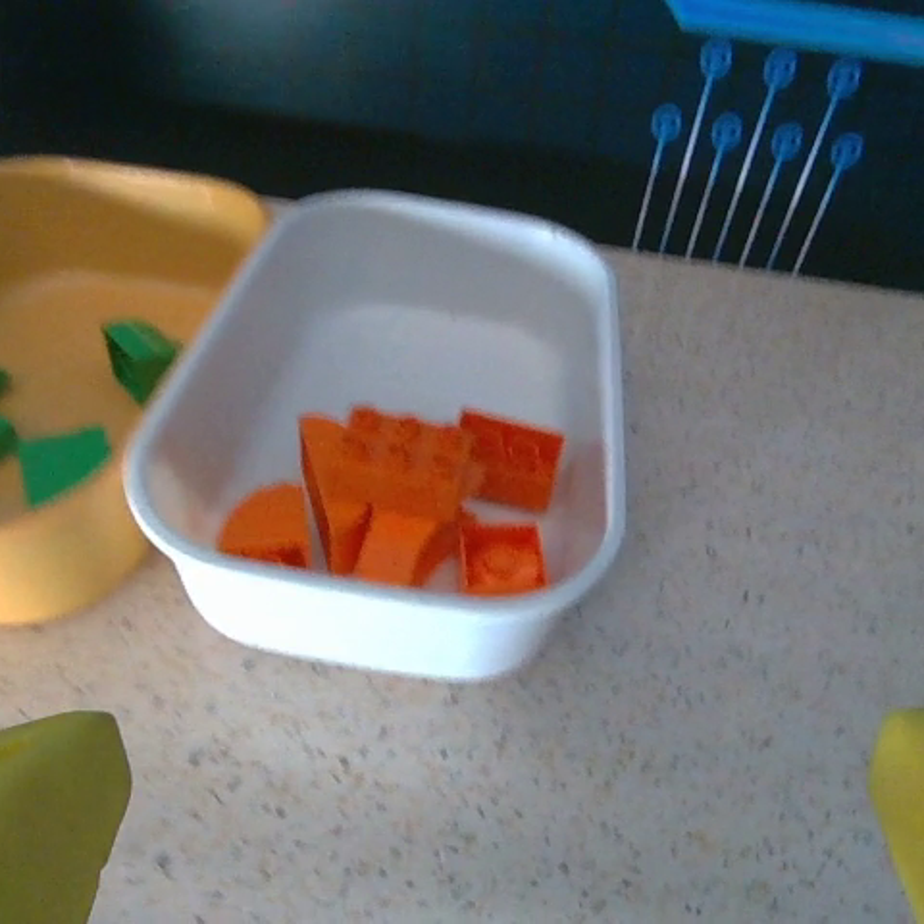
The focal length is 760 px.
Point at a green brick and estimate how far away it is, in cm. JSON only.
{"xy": [141, 351], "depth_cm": 33.4}
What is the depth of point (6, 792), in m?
0.073
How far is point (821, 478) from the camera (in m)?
0.367
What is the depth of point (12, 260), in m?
0.390
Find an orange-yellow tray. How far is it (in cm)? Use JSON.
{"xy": [4, 264], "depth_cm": 38.8}
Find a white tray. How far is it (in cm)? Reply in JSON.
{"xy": [418, 307], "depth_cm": 41.3}
